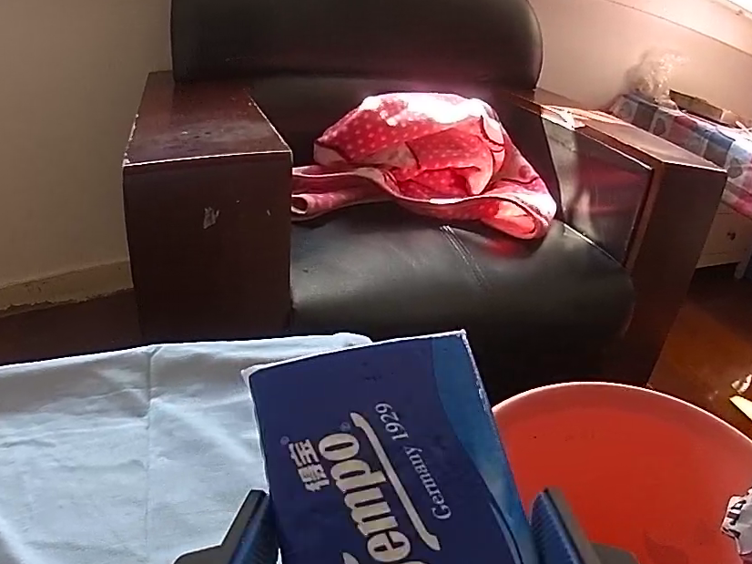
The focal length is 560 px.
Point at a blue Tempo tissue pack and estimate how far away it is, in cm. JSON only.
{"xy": [410, 561], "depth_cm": 10.5}
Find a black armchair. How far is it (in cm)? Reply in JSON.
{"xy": [278, 39], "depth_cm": 90.9}
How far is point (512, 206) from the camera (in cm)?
87.1
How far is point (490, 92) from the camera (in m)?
1.094
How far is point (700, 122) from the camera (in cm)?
137.2
